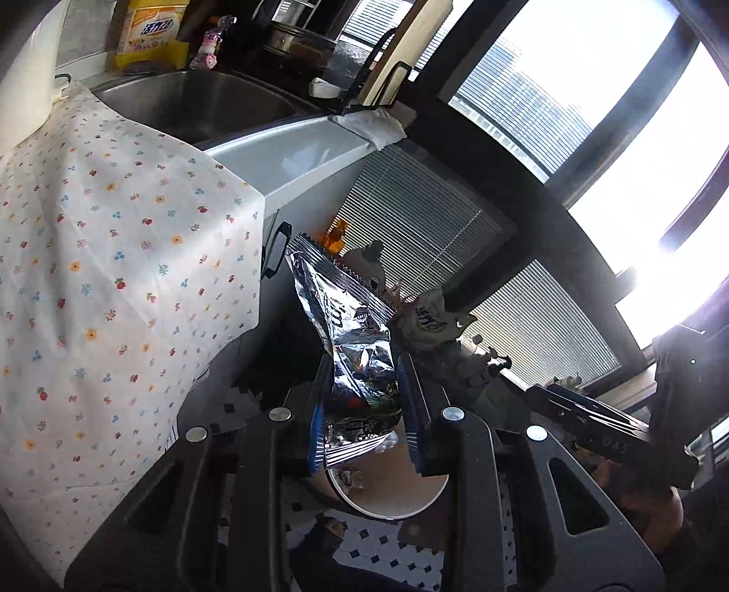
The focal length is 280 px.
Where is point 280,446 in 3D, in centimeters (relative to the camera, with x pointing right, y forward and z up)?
(-2.3, 6.6, -4.3)

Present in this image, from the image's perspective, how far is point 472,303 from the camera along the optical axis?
878 mm

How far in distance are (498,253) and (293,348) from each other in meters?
0.873

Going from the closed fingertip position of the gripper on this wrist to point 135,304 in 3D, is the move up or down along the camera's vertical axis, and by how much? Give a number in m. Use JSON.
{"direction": "up", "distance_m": 0.027}

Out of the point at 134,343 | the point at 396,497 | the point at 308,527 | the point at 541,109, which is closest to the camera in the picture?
the point at 134,343

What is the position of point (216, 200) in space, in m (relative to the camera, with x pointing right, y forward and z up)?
(-0.121, 0.199, 0.075)

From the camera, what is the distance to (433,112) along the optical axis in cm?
56.3

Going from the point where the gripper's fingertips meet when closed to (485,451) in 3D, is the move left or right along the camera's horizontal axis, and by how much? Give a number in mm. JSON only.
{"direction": "right", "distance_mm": 31}

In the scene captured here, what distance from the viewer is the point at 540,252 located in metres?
0.686

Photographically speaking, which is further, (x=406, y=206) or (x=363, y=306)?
(x=406, y=206)

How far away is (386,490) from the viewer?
0.470m

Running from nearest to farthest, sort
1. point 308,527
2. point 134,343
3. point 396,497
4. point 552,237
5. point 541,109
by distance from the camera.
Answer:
point 134,343, point 396,497, point 541,109, point 552,237, point 308,527

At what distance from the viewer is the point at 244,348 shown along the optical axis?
695 mm

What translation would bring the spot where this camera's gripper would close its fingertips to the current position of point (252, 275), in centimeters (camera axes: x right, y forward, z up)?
(-11.5, 14.4, 5.1)

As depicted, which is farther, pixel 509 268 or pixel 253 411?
pixel 253 411

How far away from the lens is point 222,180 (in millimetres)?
211

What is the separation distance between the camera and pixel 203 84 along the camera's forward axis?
381mm

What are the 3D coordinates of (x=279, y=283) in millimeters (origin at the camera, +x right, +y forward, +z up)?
(-184, 591, 18)

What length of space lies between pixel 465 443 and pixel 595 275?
90.0cm

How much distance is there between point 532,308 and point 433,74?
0.758 m

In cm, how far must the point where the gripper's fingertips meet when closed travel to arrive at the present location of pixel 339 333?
2.0

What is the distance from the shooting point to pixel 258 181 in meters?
0.244

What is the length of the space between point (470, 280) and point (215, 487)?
2.851 feet

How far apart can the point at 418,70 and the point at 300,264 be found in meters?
0.644

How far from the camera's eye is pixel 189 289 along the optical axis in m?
0.181

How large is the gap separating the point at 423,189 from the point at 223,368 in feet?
2.262

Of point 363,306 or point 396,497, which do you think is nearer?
point 363,306
